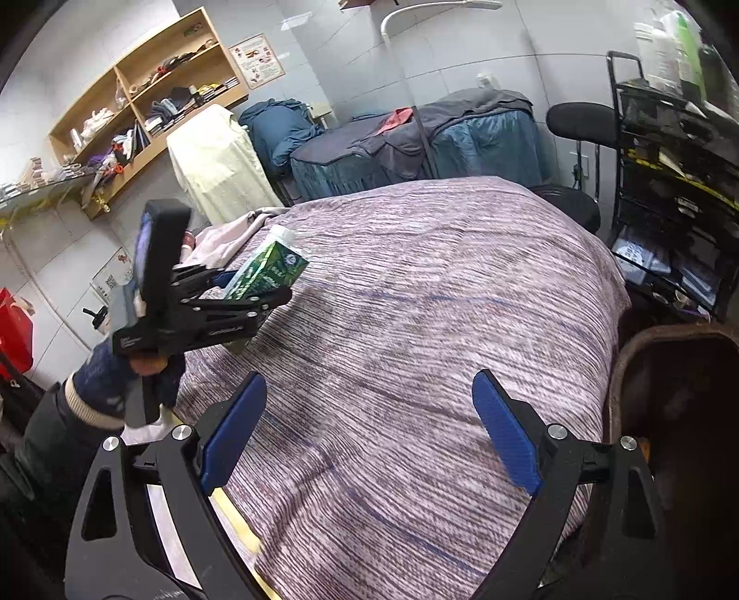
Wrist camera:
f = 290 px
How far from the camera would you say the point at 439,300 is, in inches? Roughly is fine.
Somewhere near 9 inches.

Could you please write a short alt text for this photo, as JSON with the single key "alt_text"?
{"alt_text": "A cluttered tiled room seen from a gripper camera, with a large surface covered in streaky fabric and shelves along the walls."}

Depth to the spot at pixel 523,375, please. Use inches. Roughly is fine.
Close to 6 inches.

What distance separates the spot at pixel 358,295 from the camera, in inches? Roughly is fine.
I'd estimate 11 inches.

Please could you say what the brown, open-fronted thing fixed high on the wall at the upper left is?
It is a wooden wall shelf with compartments holding assorted items.

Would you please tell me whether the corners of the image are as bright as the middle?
No, the corners are darker than the middle, most noticeably at the edges of the frame.

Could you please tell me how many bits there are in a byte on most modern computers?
Eight bits

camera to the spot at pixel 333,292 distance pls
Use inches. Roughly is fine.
Around 12 inches.

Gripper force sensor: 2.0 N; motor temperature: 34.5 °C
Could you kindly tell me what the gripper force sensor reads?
2.0 N

